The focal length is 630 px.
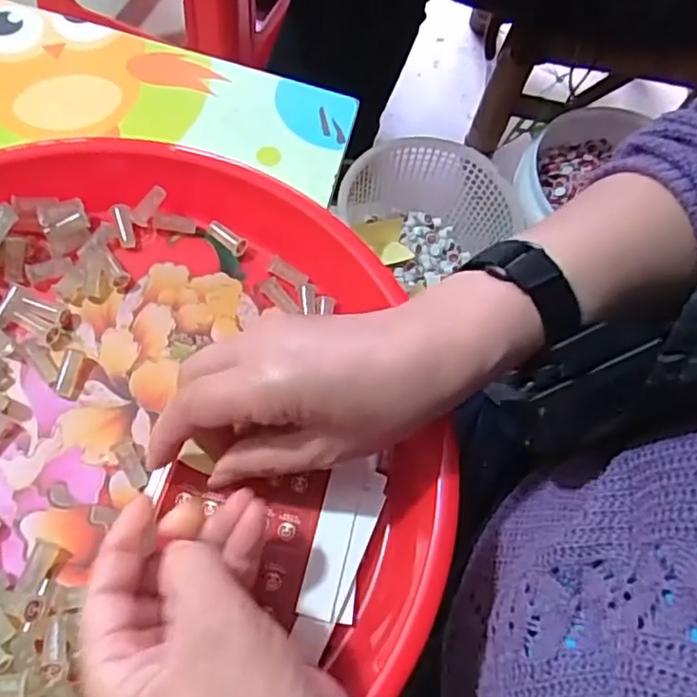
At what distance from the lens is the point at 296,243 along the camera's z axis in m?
0.35

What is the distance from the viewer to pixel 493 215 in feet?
2.85

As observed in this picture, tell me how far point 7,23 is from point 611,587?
0.48m

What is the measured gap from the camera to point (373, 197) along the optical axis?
3.332ft

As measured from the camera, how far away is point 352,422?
0.25 m

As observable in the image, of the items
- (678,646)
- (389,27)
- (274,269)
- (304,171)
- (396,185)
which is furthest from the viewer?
(396,185)

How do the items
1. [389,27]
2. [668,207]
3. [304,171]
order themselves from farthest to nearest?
1. [389,27]
2. [304,171]
3. [668,207]

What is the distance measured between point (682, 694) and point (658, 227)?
194mm

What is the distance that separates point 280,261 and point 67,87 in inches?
7.57

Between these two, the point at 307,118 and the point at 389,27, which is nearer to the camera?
the point at 307,118

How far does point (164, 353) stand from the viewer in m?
0.33

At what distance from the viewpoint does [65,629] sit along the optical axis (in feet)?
0.88

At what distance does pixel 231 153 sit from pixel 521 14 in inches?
21.85

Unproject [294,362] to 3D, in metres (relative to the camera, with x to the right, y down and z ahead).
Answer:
(-0.023, 0.005, 0.253)

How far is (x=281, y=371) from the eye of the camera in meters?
0.25

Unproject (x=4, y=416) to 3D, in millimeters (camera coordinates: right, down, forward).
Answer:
(-172, 33, 306)

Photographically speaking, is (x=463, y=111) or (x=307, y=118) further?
(x=463, y=111)

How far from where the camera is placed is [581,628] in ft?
0.86

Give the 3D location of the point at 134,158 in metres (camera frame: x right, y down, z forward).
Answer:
(-0.118, -0.104, 0.338)

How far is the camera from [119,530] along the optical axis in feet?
0.82

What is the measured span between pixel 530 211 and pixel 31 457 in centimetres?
69.1

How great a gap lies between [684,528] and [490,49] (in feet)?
2.83

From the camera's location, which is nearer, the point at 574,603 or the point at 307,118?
the point at 574,603
